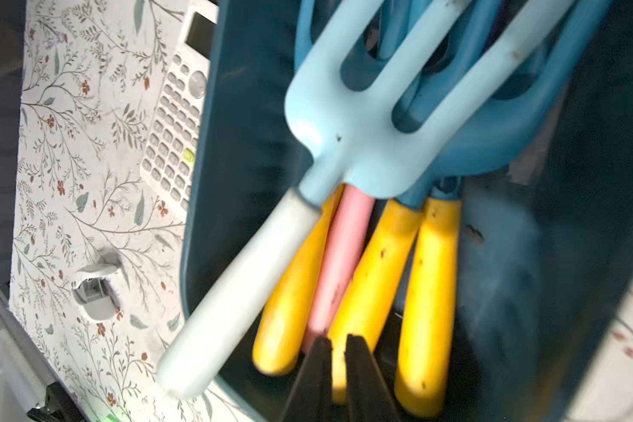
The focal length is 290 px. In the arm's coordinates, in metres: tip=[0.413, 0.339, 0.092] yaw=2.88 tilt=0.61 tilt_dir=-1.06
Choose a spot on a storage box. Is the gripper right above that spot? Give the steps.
Storage box: at (209, 135)
Where the gripper would land: (386, 297)
Gap right in the image ~ -0.081 m
Gap up in the image ~ 0.072 m
Image right, in the arm's axes = (cos(yaw), sin(yaw)) = (cos(2.88), sin(2.88)) = (-0.966, 0.259)
Image up, in the arm's axes = (-sin(yaw), cos(yaw)) = (-0.259, -0.966)
Move = gap right * image right + gap up * image up = -0.081 * (-0.966, 0.259) + 0.072 * (-0.259, -0.966) = (0.060, -0.091) m
Goal = tip + move = (0.413, 0.339) + (0.060, -0.091) = (0.473, 0.248) m
Length of the move = sqrt(0.060**2 + (-0.091)**2) = 0.109 m
Lined up (within 0.02 m)? 0.109 >= 0.02, so no
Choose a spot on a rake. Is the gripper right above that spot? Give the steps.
Rake: at (343, 131)
Where the gripper would land: (386, 297)
Gap right in the image ~ -0.008 m
Gap up in the image ~ 0.070 m
Image right, in the arm's axes = (cos(yaw), sin(yaw)) = (cos(2.88), sin(2.88)) = (-0.966, 0.259)
Image up, in the arm's axes = (-sin(yaw), cos(yaw)) = (-0.259, -0.966)
Move = gap right * image right + gap up * image up = -0.008 * (-0.966, 0.259) + 0.070 * (-0.259, -0.966) = (-0.010, -0.070) m
Goal = tip + move = (0.413, 0.339) + (-0.010, -0.070) = (0.403, 0.269) m
Length of the move = sqrt((-0.010)**2 + (-0.070)**2) = 0.071 m
Lined up (within 0.02 m)? 0.071 >= 0.02, so no
